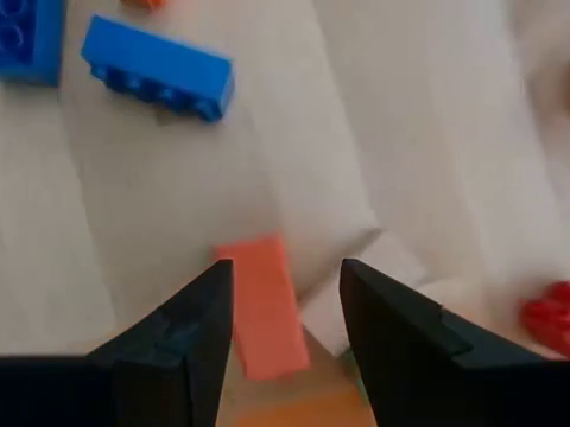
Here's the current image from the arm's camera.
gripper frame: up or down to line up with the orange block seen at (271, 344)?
down
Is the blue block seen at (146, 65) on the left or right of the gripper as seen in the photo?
left
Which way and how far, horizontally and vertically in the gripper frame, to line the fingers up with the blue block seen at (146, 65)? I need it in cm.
left 5.7 / up 5.7
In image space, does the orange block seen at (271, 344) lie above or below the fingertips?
Below
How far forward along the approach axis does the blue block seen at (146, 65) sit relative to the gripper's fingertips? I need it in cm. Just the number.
8.2
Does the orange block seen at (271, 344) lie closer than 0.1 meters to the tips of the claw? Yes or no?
Yes
